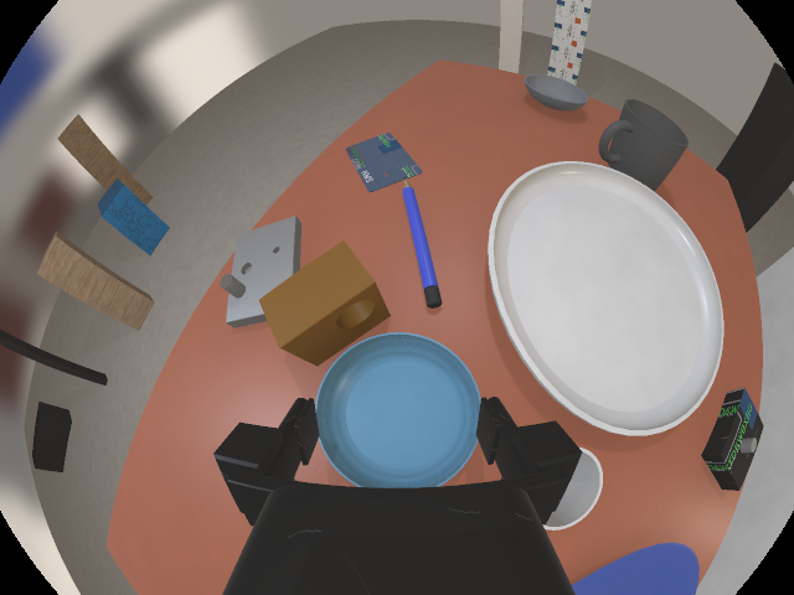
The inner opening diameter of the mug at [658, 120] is 7.3 cm.
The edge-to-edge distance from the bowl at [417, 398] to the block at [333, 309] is 1.2 cm.
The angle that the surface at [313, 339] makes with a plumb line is 0°.
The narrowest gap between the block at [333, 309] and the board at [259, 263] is 0.7 cm.
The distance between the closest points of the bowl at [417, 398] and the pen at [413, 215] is 2.8 cm.
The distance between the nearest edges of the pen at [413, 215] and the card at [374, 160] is 0.4 cm.
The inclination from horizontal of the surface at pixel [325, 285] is 0°.
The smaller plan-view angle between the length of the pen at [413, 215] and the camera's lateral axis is 82°.
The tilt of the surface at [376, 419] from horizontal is 0°.
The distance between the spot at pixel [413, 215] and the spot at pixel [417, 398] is 13.3 cm.
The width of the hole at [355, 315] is 2.5 cm.
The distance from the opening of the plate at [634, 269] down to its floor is 1.7 cm.
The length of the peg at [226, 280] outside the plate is 1.9 cm.
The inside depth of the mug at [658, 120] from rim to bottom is 7.3 cm.
